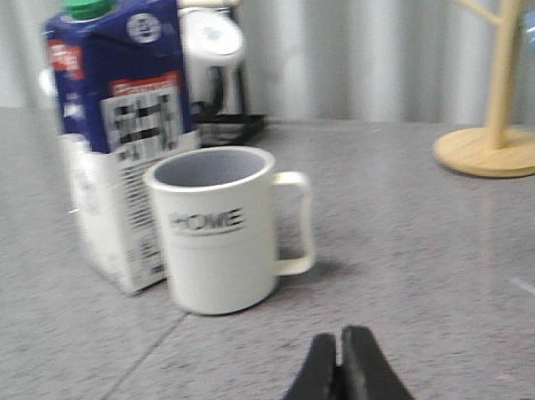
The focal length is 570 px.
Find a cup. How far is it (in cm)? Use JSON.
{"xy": [209, 193], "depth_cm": 35.1}
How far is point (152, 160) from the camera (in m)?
0.396
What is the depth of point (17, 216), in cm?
57.0
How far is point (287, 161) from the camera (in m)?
0.669
